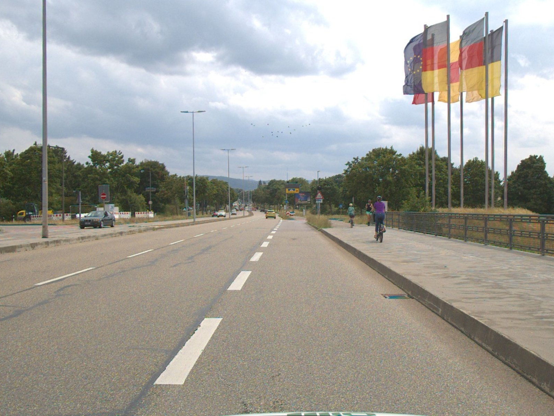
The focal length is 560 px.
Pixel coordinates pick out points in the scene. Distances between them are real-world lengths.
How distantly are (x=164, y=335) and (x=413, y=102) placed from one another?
5902 centimetres

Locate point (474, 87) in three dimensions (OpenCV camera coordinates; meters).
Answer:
(19.66, -11.40, 54.86)

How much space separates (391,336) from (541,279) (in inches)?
196

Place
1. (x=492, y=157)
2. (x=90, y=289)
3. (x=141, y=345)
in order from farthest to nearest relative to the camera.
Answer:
(x=492, y=157)
(x=90, y=289)
(x=141, y=345)

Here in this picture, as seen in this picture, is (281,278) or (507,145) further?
(507,145)

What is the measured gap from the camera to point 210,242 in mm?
23255

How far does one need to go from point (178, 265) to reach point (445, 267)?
6758 mm

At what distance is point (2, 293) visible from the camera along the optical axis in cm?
985

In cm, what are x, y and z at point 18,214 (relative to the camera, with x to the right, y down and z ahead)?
(-3350, 73, 7420)

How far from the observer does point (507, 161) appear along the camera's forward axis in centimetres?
5598

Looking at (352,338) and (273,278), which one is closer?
(352,338)

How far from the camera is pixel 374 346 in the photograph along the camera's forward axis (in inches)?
253

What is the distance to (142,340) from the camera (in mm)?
6616

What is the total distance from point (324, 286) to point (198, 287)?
248 cm

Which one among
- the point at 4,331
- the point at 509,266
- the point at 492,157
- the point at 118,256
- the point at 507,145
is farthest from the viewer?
the point at 492,157

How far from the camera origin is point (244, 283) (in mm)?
11669

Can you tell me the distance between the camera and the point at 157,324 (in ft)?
24.6

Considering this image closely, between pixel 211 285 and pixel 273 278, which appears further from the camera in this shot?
pixel 273 278

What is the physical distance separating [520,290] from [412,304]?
172 cm

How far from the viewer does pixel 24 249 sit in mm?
17816

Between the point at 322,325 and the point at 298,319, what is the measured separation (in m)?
0.55

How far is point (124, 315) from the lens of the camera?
814cm

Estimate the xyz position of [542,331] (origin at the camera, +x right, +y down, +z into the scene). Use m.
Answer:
(2.92, 1.30, 6.05)
